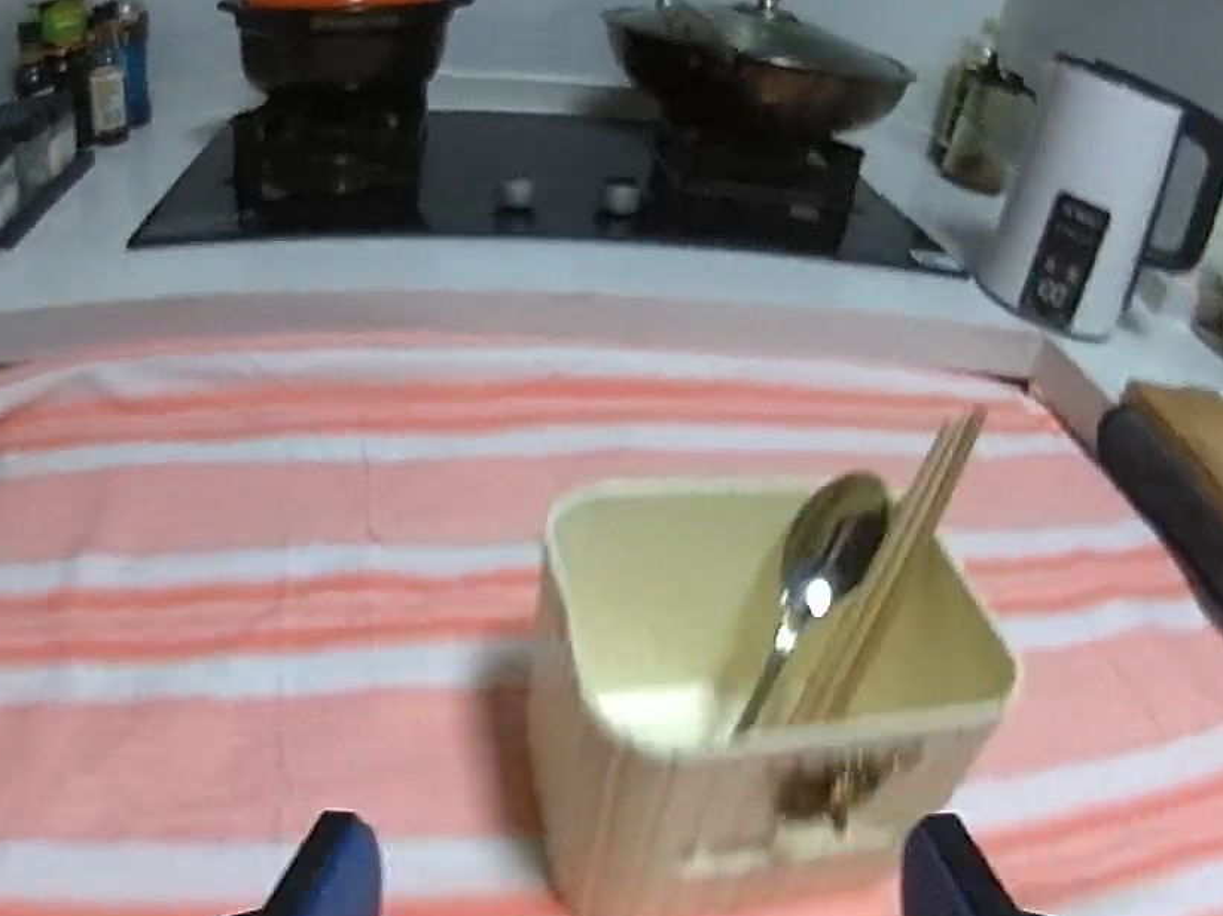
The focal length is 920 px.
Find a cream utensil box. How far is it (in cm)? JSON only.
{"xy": [764, 751], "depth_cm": 28.3}
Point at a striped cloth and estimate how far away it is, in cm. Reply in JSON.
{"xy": [167, 678], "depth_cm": 40.7}
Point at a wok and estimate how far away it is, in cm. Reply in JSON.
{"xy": [764, 67], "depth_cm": 71.8}
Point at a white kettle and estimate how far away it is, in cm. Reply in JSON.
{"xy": [1089, 200], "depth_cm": 67.2}
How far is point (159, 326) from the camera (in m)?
0.595
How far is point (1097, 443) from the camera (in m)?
0.671
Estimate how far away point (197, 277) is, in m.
0.607
